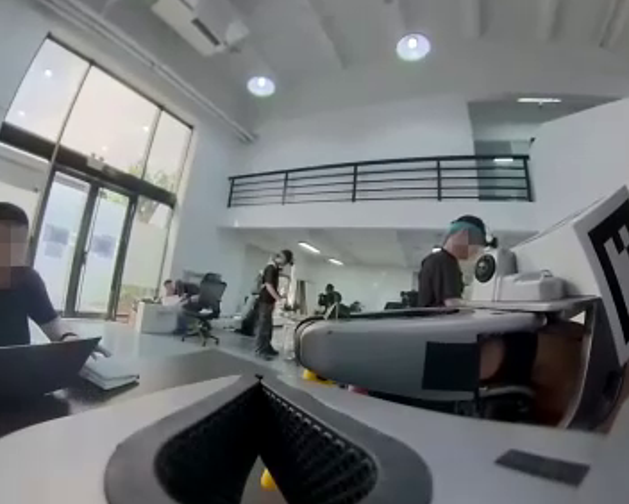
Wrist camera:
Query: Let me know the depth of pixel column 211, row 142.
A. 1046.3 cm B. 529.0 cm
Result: B. 529.0 cm
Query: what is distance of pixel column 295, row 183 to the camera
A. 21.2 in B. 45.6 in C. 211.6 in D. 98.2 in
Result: C. 211.6 in
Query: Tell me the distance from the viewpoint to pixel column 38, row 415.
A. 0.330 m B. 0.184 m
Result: A. 0.330 m
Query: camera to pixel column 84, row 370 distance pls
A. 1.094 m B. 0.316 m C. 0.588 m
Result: C. 0.588 m
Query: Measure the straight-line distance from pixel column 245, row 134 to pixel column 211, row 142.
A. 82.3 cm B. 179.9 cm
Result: A. 82.3 cm
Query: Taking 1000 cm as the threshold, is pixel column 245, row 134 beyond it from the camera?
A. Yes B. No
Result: B. No
